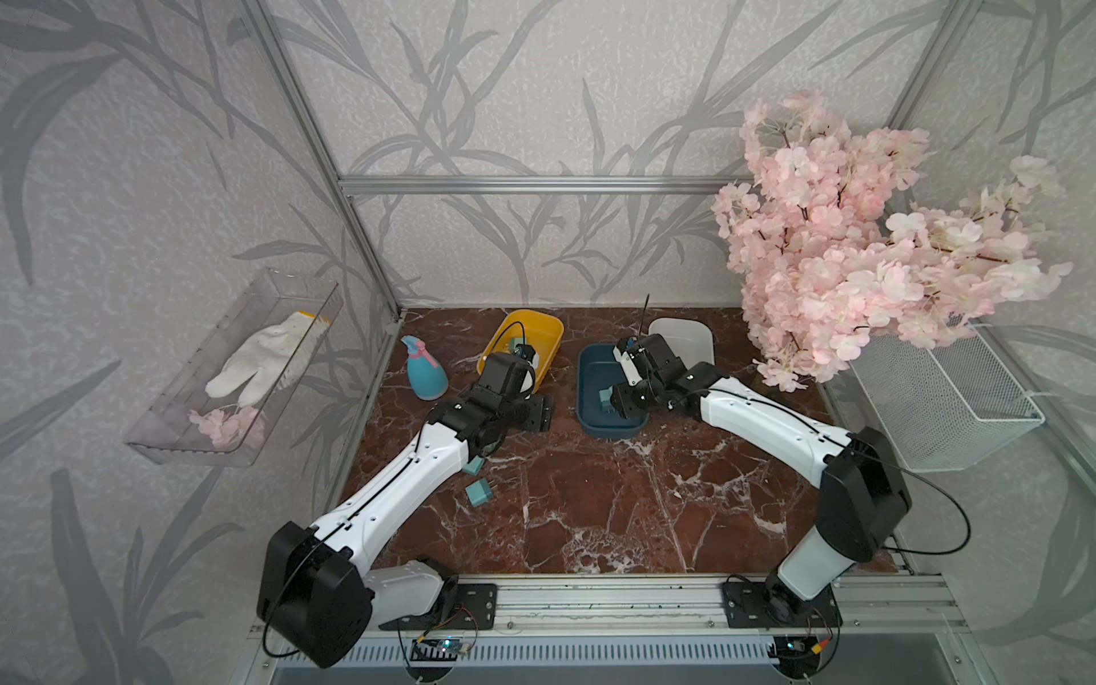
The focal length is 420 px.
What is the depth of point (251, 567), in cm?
73.7
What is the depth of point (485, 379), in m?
0.61
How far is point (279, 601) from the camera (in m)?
0.41
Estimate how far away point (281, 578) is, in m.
0.41
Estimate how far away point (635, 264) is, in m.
1.17
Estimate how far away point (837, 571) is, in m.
0.54
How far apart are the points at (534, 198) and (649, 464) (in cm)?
67.5
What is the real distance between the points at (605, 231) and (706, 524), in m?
0.72
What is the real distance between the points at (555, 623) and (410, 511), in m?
0.42
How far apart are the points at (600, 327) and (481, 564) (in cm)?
65.6
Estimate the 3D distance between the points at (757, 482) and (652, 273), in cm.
60.3
